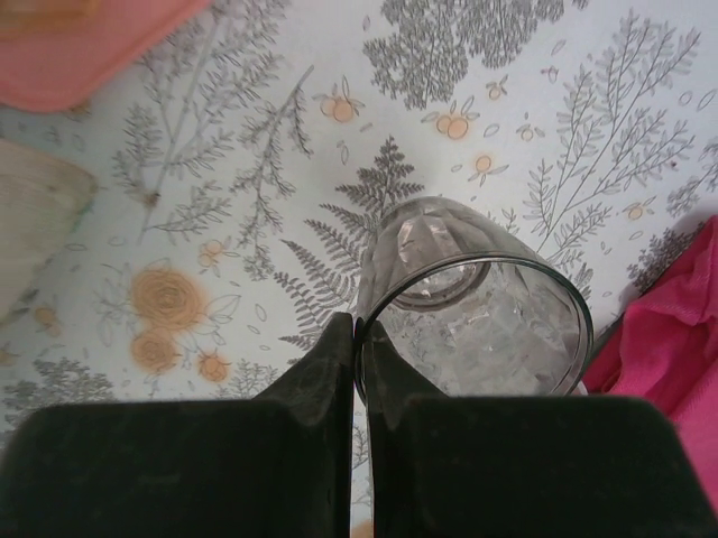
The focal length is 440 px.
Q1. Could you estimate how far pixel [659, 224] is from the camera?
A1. The camera is 25.5 centimeters from pixel [659, 224].

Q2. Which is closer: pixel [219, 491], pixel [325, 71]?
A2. Should be pixel [219, 491].

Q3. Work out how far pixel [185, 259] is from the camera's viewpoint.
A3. 25.6 centimeters.

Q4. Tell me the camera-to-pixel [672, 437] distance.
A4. 3.1 centimeters or so.

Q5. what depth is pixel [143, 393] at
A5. Maybe 29.8 centimeters.

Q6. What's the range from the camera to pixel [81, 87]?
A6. About 21.0 centimeters from the camera.

